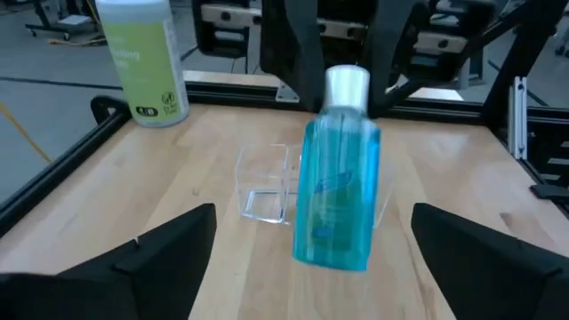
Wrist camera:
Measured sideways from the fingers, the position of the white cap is 0.7 inches to the right.
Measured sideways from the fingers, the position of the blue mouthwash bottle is 0.5 inches to the right.
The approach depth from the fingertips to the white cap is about 1.5 inches.
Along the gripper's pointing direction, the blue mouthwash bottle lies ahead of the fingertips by 0.7 inches.
